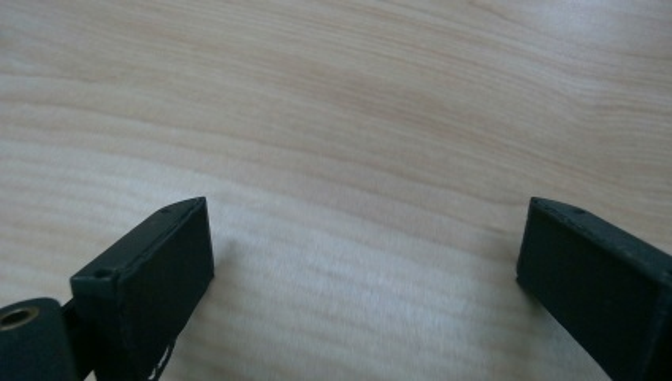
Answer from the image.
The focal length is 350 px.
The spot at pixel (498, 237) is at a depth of 10.3 centimeters.
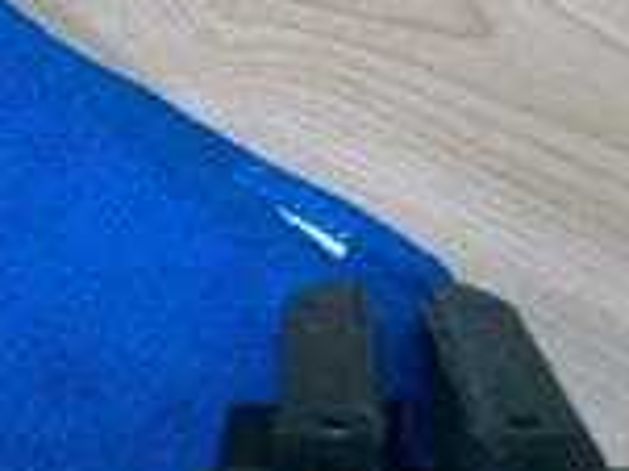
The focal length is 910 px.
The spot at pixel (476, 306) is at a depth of 9.1 centimeters.
